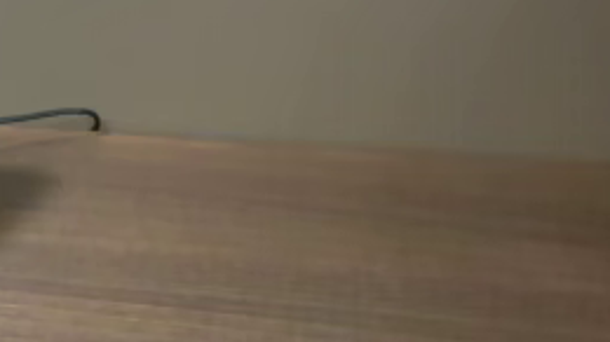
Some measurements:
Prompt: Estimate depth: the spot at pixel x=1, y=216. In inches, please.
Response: 19.0in

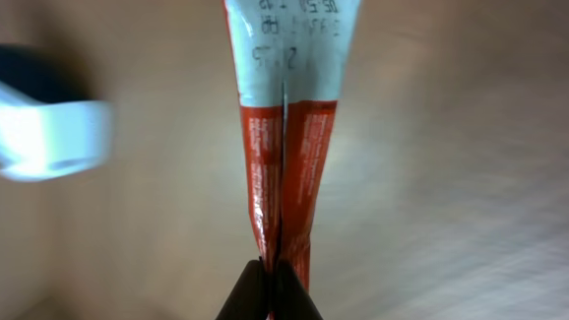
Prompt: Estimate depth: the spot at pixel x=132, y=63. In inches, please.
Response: 9.0in

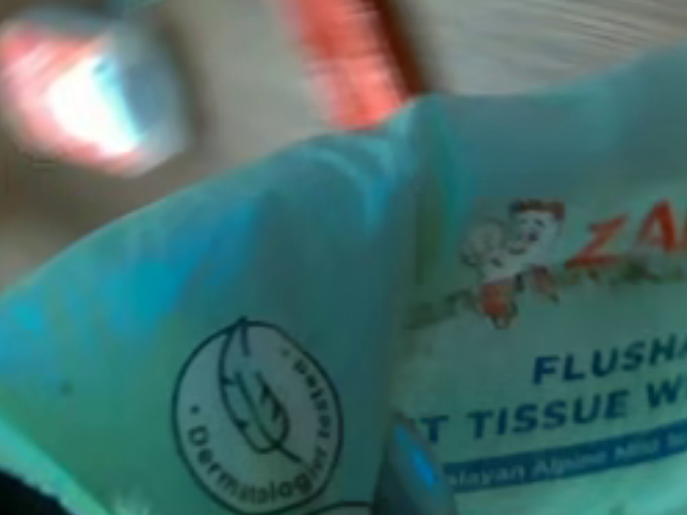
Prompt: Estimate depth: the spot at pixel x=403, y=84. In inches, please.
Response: 9.8in

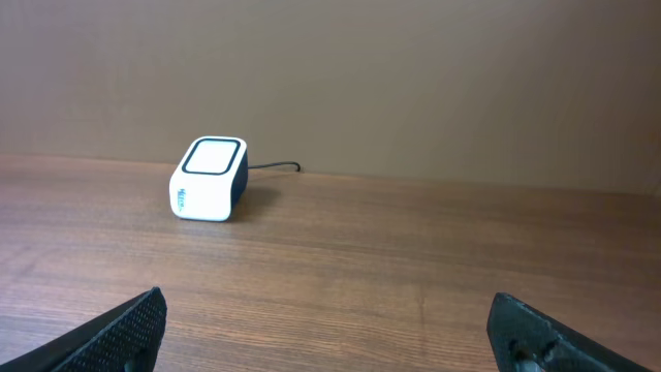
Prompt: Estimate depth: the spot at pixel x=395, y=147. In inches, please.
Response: 23.8in

